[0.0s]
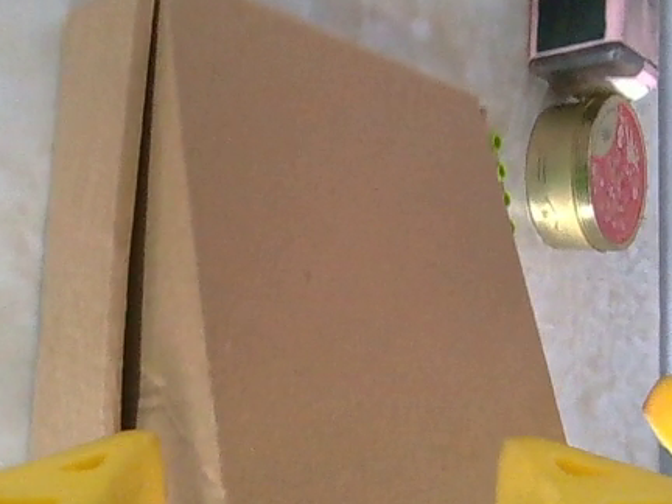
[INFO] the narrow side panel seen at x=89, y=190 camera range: 15.6 cm
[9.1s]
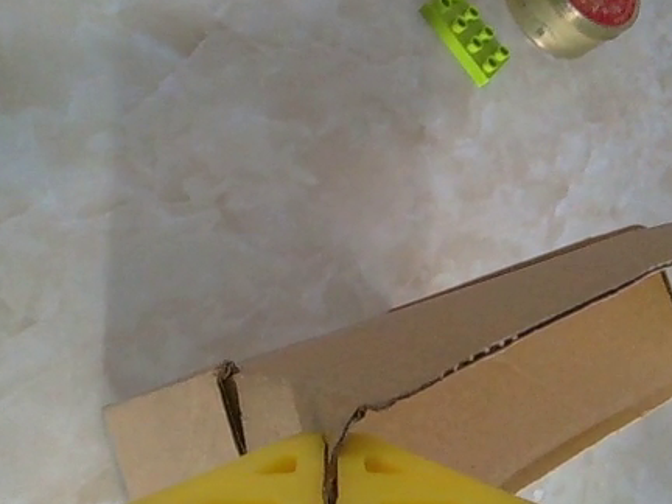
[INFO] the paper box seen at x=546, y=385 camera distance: 15.9 cm
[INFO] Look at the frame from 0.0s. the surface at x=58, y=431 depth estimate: 16.0 cm
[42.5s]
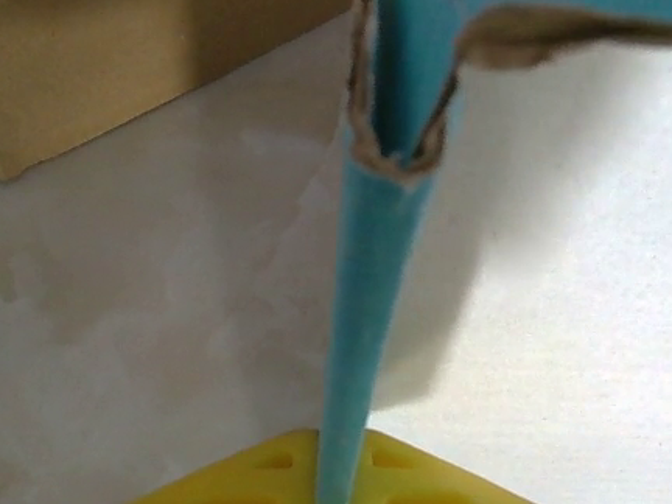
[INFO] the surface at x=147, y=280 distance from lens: 15.7 cm
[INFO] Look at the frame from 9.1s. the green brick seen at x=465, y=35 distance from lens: 38.9 cm
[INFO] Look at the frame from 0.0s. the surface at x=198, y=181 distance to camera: 13.7 cm
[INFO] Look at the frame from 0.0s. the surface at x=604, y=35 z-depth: 34.2 cm
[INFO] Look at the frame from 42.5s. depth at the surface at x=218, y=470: 7.8 cm
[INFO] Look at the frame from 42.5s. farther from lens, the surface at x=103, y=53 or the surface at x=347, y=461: the surface at x=103, y=53
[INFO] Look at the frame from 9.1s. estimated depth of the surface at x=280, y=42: 33.3 cm
